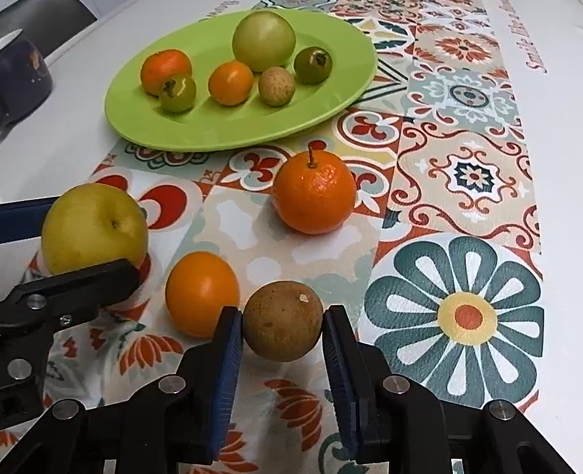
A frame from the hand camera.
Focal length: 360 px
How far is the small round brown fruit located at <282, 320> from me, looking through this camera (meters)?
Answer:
0.111 meters
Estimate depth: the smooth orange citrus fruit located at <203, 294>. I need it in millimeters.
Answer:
141 millimeters
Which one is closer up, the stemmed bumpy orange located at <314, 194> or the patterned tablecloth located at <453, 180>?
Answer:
The stemmed bumpy orange
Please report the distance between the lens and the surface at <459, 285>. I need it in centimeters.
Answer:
16.1 centimeters
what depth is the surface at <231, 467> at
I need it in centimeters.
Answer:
12.3 centimeters
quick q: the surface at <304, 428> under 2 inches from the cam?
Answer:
No
